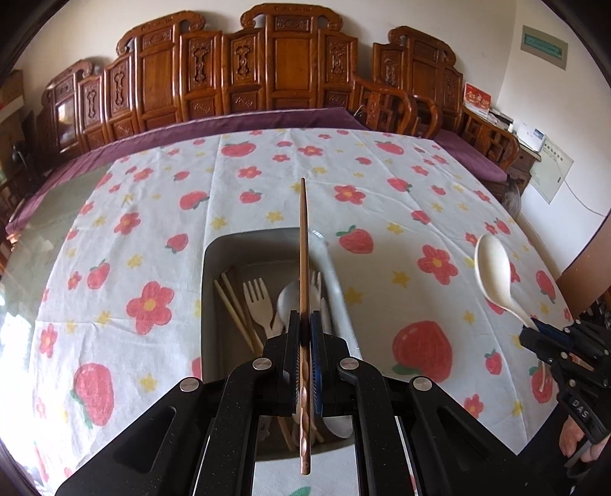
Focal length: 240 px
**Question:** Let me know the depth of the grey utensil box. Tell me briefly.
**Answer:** Approximately 21.9 cm.

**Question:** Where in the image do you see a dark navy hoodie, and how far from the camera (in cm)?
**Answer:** I can't answer that: there isn't a dark navy hoodie in the photo.

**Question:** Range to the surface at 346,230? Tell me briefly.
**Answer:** About 32.6 cm from the camera.

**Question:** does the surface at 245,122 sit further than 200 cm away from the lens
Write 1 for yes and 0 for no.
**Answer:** 0

